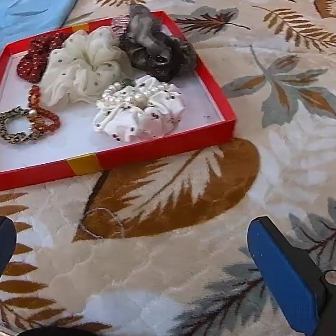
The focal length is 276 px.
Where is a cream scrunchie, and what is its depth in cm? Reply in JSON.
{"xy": [86, 63], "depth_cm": 30.8}
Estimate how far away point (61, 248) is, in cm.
20.7
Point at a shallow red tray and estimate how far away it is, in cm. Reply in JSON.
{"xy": [90, 164], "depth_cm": 23.7}
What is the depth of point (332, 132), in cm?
23.8
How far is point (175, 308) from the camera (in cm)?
17.0
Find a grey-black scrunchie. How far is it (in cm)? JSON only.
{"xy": [157, 50], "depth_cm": 28.0}
